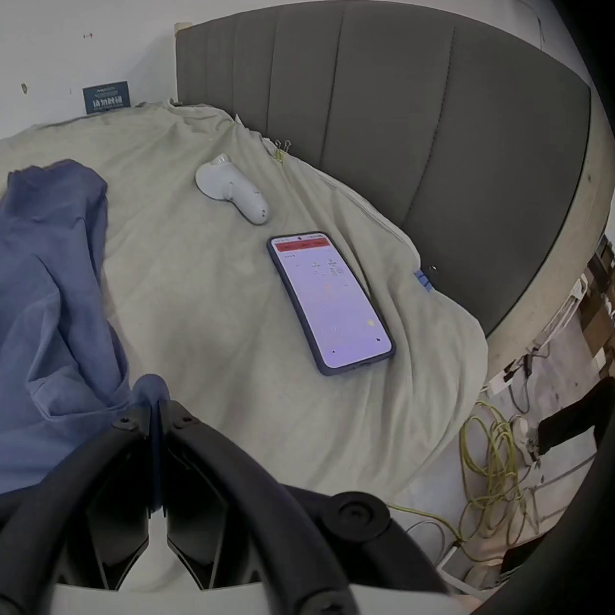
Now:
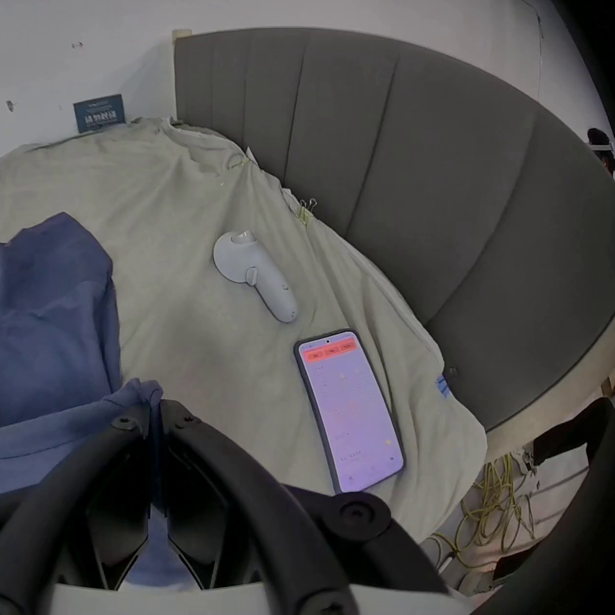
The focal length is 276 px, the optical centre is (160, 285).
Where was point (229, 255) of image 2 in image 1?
[208, 176]
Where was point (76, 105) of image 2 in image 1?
[85, 90]
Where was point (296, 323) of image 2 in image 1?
[269, 225]
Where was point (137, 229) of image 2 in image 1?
[131, 166]
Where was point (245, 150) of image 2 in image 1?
[233, 116]
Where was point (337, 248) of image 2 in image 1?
[308, 174]
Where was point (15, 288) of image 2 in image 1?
[21, 202]
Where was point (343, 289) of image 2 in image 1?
[313, 202]
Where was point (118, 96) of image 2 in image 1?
[124, 83]
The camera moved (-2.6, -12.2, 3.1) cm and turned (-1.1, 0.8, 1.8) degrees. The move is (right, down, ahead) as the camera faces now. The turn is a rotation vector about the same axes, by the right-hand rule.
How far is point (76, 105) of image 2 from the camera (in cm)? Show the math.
In image 1: (85, 90)
Lens distortion: too large to triangulate
Depth by eye ≈ 82.3 cm
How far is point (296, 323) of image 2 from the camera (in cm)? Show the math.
In image 1: (269, 225)
Lens distortion: too large to triangulate
Depth by eye ≈ 27.7 cm
